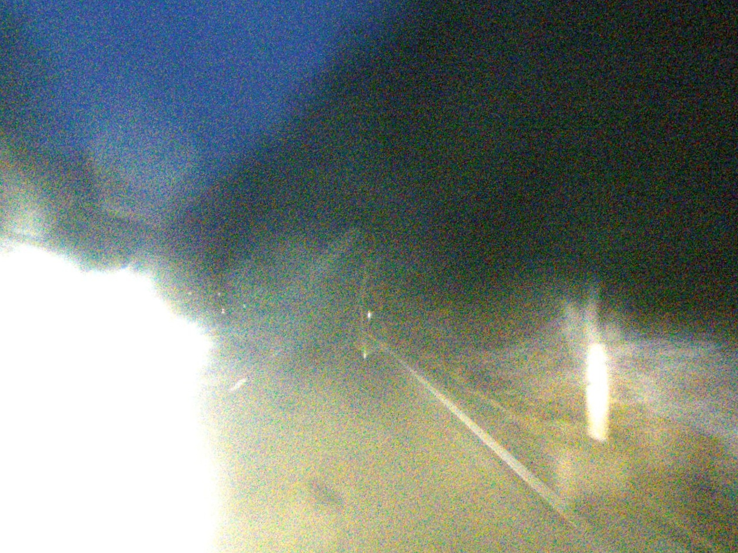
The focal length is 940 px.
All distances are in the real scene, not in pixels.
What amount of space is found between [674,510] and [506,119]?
2420cm

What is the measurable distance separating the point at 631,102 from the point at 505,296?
1798cm

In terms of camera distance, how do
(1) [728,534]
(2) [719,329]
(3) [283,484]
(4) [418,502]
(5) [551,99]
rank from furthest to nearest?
(5) [551,99], (2) [719,329], (3) [283,484], (4) [418,502], (1) [728,534]

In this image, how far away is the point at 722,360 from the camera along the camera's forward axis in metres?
13.8

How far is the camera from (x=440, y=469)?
347 inches

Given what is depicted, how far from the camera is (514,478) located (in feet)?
27.8

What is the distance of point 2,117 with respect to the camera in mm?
60737

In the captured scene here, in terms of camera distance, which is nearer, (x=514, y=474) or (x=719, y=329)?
(x=514, y=474)

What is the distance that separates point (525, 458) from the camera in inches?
377

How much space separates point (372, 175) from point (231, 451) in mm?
45386

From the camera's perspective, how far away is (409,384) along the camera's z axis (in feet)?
57.5

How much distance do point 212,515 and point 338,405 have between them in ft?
23.5

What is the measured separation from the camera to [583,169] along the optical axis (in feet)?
97.1

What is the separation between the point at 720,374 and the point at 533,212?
21962 millimetres

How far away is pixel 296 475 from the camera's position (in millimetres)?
8500

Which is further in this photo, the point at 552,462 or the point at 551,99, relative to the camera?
the point at 551,99

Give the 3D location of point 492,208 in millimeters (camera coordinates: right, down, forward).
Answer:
(5306, -2796, 40587)

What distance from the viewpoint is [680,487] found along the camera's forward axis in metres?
7.78

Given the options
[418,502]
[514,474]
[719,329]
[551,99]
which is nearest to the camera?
[418,502]

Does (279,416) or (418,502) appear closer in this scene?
(418,502)

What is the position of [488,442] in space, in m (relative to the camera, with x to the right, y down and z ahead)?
(1.36, 1.80, 10.71)

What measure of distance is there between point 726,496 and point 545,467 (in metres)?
1.77

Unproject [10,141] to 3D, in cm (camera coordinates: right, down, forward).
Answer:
(-1978, -707, 5170)
